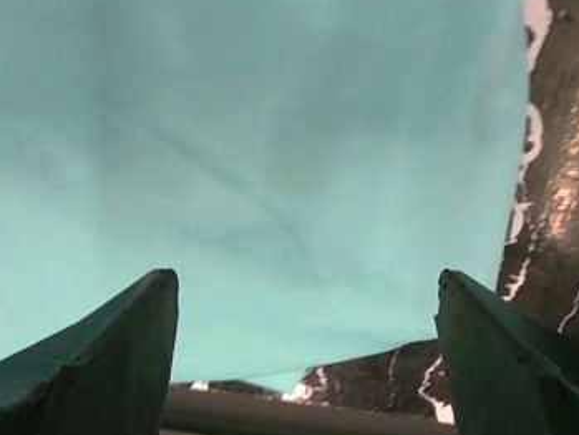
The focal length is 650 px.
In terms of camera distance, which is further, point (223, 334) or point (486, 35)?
point (223, 334)

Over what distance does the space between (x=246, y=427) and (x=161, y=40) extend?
175 millimetres

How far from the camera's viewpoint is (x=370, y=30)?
0.606ft

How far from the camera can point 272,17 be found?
182 mm

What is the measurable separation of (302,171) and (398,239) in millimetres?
40

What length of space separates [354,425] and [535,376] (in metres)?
0.21

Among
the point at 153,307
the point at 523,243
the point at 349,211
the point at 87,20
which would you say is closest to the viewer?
the point at 153,307

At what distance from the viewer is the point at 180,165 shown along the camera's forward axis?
19.0 cm

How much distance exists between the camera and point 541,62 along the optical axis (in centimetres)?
21.3

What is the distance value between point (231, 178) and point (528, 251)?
4.72 inches

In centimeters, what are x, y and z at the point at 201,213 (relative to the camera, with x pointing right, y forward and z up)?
(-2.6, 19.7, 0.1)

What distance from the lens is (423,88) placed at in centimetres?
19.0

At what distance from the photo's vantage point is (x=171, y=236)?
0.20 m

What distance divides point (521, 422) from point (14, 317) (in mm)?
166

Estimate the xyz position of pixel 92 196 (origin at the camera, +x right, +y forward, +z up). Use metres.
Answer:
(-0.057, 0.189, 0.006)

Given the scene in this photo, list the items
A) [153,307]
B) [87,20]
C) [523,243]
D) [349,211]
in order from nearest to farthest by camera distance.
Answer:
[153,307] → [87,20] → [349,211] → [523,243]

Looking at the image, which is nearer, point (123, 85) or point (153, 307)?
point (153, 307)

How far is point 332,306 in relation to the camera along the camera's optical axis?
217mm

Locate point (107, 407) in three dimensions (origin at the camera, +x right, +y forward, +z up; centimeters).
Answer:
(-2.8, 10.0, -2.9)

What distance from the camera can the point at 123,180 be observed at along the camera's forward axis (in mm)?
189

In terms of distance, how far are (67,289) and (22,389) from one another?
0.408 feet

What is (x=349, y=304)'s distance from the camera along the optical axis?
218mm

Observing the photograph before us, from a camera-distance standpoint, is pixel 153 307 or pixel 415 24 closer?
pixel 153 307
